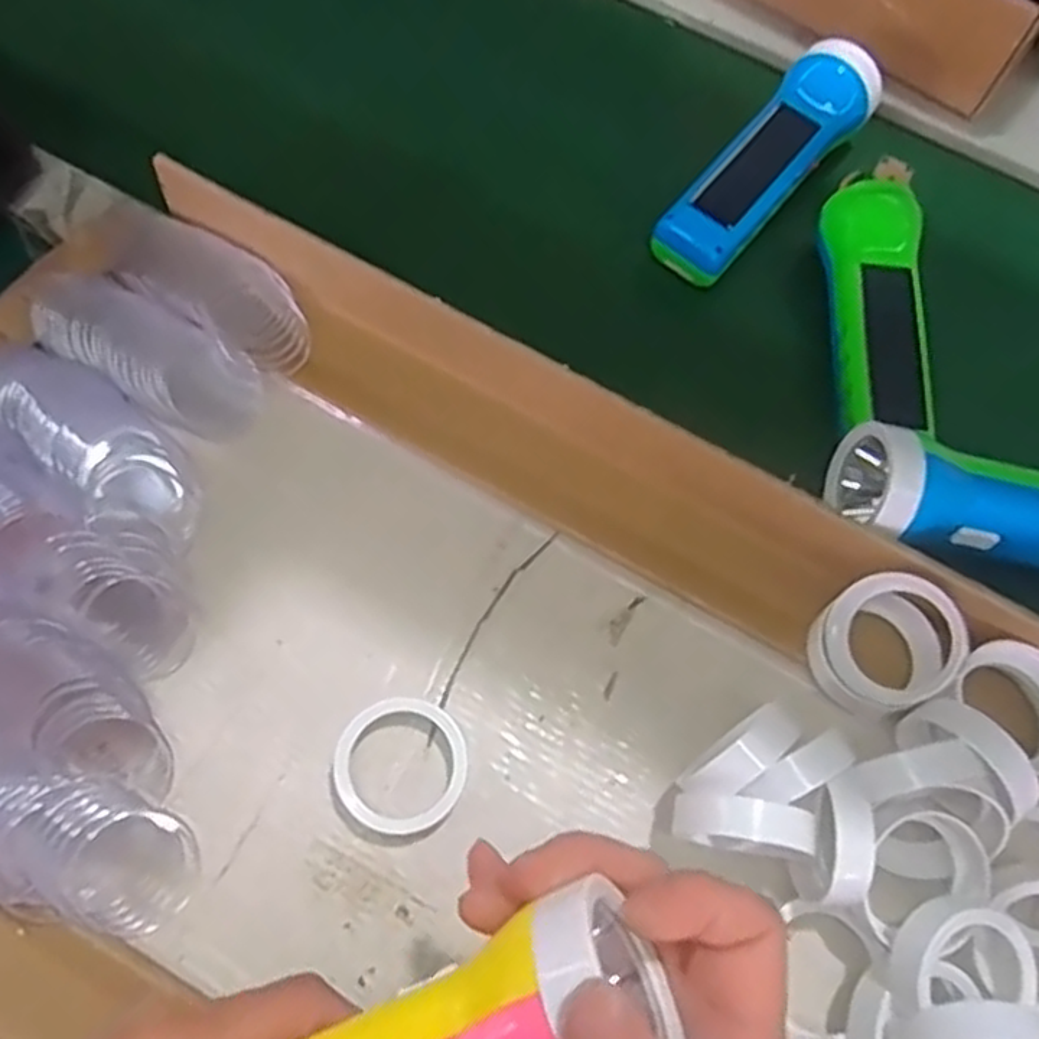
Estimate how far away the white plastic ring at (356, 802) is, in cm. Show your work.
Edges: (399, 696), (399, 839)
Physical span ≈ 5.9 cm
Span in pixels = 839 − 696 = 143 px
Focal length ≈ 890 px
Distance = focal length × physical span ÷ span in pixels = 890 × 5.9 ÷ 143 = 36.7 cm
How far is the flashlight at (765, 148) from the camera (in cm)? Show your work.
Edges: (866, 52), (670, 270)
Physical span ≈ 16.6 cm
Span in pixels = √((866 − 670)² + (270 − 52)²) = 293 px
Distance = focal length × physical span ÷ span in pixels = 890 × 16.6 ÷ 293 = 50.4 cm
